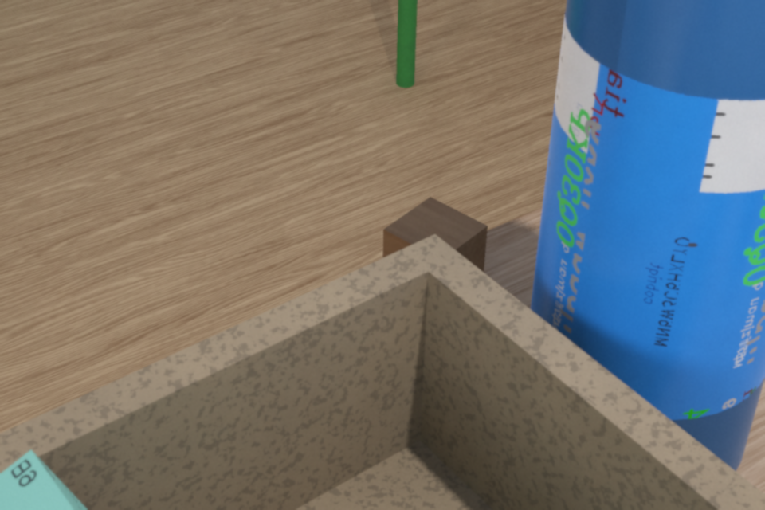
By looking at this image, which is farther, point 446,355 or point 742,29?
point 446,355

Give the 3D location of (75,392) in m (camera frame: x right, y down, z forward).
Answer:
(-0.336, 0.150, 1.376)

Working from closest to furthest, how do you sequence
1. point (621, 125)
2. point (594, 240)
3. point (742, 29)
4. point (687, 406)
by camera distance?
point (742, 29), point (621, 125), point (594, 240), point (687, 406)

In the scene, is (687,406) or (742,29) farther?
(687,406)

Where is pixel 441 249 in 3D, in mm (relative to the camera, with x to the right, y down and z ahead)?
(18, -2, 378)

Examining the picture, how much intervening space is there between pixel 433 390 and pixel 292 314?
0.063 m

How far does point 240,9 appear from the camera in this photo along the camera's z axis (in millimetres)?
2075

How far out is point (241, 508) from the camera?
0.374 meters

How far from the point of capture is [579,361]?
341mm

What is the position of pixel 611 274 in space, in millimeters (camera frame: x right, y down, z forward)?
(63, 5, 347)

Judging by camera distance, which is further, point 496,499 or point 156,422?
point 496,499

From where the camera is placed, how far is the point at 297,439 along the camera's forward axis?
373 millimetres

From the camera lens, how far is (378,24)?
6.705 ft

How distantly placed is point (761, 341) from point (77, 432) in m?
0.194

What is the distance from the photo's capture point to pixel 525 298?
477 millimetres

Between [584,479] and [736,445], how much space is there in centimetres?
7.7

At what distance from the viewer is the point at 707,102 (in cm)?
30.5

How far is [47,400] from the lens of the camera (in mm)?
1366

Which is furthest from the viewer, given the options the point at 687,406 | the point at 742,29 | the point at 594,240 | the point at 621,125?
the point at 687,406

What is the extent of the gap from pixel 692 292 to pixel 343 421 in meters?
0.112

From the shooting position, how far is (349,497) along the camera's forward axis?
395mm

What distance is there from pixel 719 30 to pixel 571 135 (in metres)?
0.056

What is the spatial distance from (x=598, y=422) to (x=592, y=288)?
44 mm
